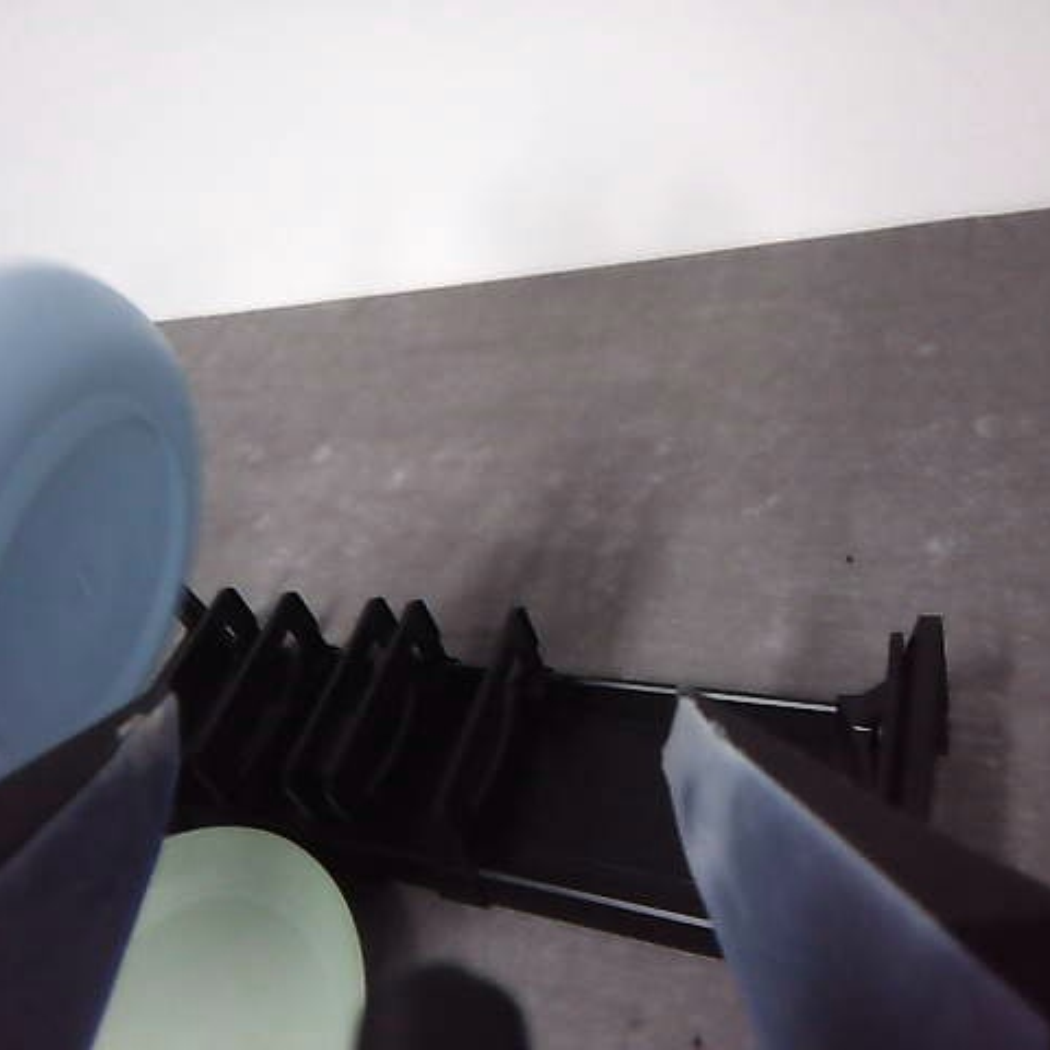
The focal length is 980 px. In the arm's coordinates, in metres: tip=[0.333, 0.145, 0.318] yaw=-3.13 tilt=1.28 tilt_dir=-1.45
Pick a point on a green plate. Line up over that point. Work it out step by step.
Green plate: at (241, 957)
Going straight down, the gripper lands: below the image
Error right in the image ~ -0.192 m
Error up in the image ~ 0.144 m
Image right, in the arm's axes = (cos(yaw), sin(yaw)) = (cos(-3.13), sin(-3.13)) = (-1.000, -0.012)
Image up, in the arm's axes = (-sin(yaw), cos(yaw)) = (0.012, -1.000)
Move = error right * image right + error up * image up = -0.192 * (-1.000, -0.012) + 0.144 * (0.012, -1.000) = (0.194, -0.142) m
Target = tip + move = (0.333, 0.145) + (0.194, -0.142) = (0.527, 0.003) m
Length of the move = sqrt(0.194**2 + (-0.142)**2) = 0.240 m
Lined up before moving (within 0.02 m)? 0.240 >= 0.02, so no
